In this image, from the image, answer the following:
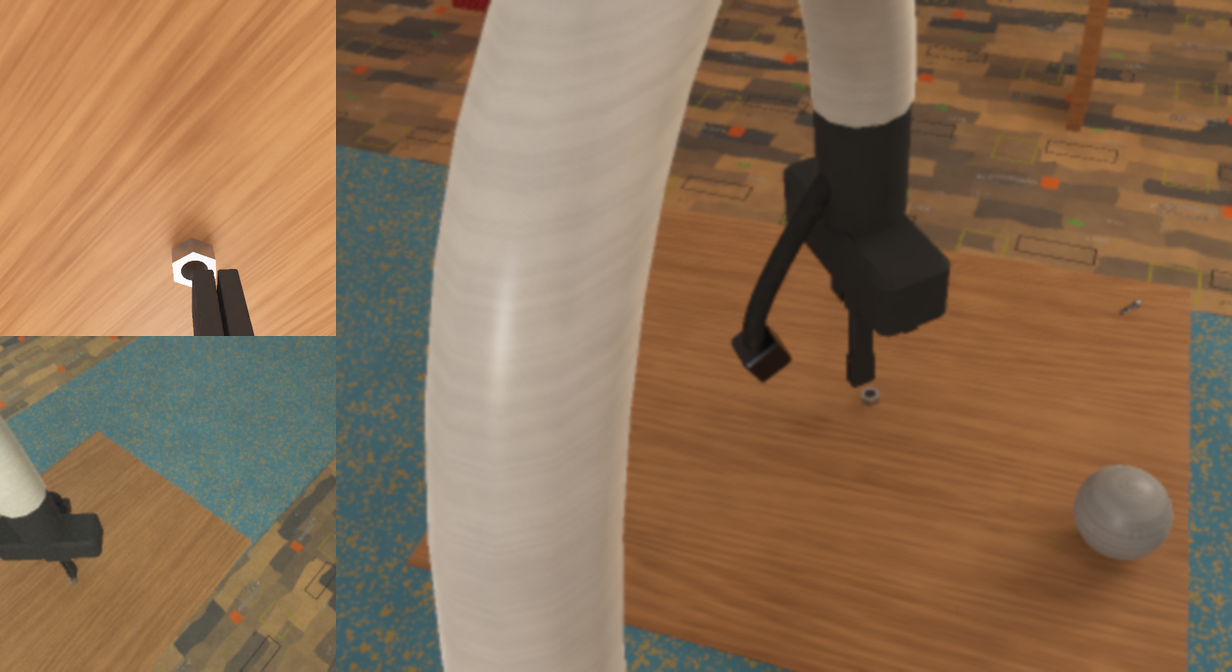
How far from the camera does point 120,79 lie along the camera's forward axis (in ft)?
0.276

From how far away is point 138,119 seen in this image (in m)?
0.089

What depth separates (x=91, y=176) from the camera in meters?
0.097

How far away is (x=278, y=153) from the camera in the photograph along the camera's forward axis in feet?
0.311

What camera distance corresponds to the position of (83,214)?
10.3cm

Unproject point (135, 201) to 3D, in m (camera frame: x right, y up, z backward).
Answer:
(-0.009, -0.010, -0.101)

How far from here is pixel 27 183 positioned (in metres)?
0.097

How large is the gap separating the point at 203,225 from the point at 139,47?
55 millimetres

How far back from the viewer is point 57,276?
0.114m

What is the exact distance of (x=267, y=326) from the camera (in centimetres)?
12.8

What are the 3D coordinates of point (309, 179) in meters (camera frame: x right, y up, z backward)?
(0.040, -0.003, -0.099)

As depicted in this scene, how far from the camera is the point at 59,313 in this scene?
0.402 feet

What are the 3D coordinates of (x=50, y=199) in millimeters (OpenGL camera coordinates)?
(-34, -9, -100)

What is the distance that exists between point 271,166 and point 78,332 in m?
0.092
